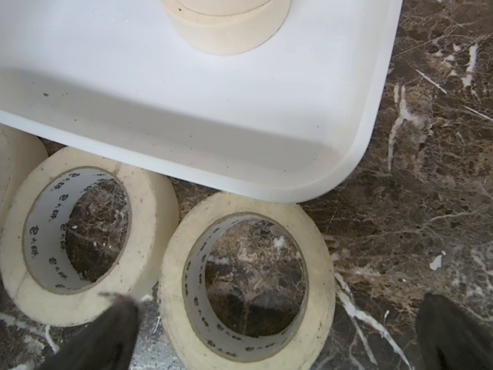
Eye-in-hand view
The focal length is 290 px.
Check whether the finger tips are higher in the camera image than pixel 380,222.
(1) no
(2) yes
(1) no

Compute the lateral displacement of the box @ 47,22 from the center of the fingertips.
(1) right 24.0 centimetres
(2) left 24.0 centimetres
(2) left 24.0 centimetres

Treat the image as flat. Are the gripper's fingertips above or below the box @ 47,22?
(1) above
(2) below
(2) below

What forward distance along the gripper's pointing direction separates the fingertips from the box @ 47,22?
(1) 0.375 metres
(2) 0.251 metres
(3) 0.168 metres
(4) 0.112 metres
(2) 0.251 metres

